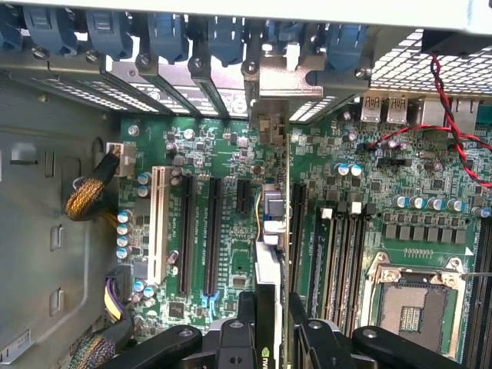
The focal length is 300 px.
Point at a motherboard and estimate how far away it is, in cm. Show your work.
Location: (385, 227)
Endpoints: (118, 220), (481, 243)
Size in the image = sqrt((481 - 118)^2 + (243 - 220)^2) = 364 px
True size ≈ 27.2 cm
Depth = focal length * true size / size in the image = 300 * 27.2 / 364 = 22.4 cm
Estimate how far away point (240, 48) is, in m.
0.10
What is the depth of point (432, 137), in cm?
21.2
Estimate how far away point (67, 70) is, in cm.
11.5
